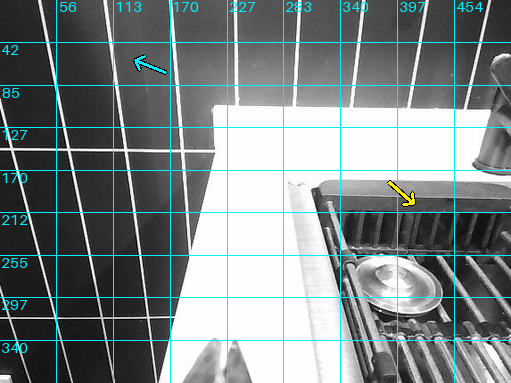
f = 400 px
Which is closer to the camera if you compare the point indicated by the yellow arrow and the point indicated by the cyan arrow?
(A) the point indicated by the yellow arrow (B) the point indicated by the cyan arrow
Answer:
(A) the point indicated by the yellow arrow
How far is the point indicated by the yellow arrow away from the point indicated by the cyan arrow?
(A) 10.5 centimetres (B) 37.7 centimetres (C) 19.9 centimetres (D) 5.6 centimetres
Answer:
(B) 37.7 centimetres
